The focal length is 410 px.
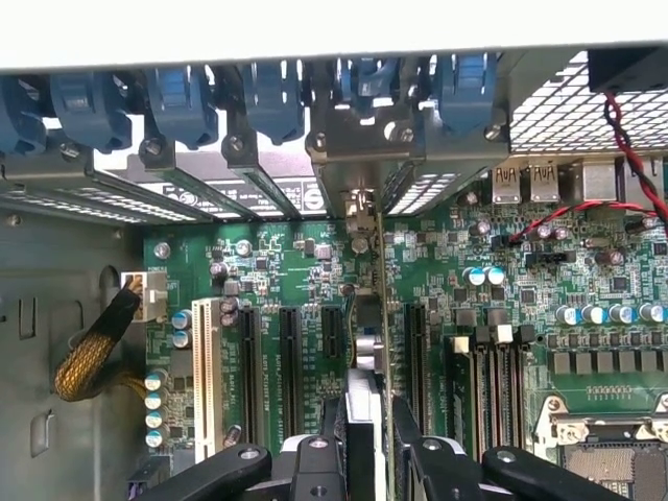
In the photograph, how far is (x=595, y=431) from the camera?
0.198 meters

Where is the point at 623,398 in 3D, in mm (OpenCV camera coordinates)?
(144, 71, 201)

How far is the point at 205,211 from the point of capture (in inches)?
7.10

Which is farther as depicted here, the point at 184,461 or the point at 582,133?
the point at 184,461

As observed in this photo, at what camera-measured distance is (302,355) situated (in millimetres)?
206

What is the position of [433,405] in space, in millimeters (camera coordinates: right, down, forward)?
(50, 75, 204)

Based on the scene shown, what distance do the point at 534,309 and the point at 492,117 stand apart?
13.8cm

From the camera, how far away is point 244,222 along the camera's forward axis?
0.210m

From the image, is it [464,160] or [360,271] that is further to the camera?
[360,271]

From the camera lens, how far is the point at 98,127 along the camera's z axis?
0.088 m

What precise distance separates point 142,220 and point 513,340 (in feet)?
0.597

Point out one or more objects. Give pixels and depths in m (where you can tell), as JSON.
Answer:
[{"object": "large green motherboard", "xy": [459, 313], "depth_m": 0.203}, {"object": "gpu", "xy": [365, 339]}]

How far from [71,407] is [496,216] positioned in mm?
208

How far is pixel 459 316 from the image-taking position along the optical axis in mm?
203

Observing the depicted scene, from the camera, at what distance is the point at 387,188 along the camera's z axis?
0.132 m

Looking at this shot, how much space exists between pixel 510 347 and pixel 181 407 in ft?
0.543

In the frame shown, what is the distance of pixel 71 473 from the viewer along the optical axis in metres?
0.162

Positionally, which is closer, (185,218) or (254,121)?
(254,121)
